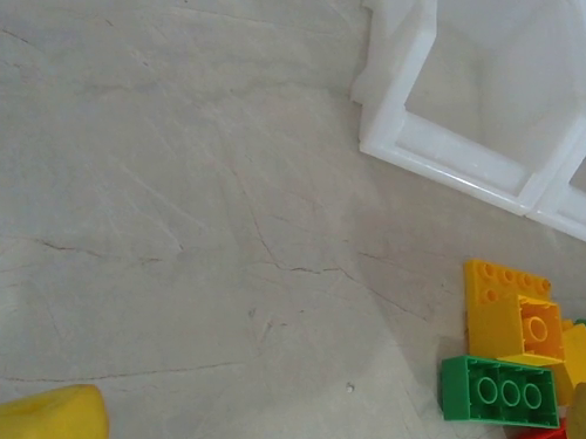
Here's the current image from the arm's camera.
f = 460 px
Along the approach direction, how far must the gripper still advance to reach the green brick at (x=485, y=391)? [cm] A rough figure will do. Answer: 11 cm
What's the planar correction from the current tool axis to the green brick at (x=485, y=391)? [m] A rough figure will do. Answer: Right by 0.08 m, down by 0.11 m
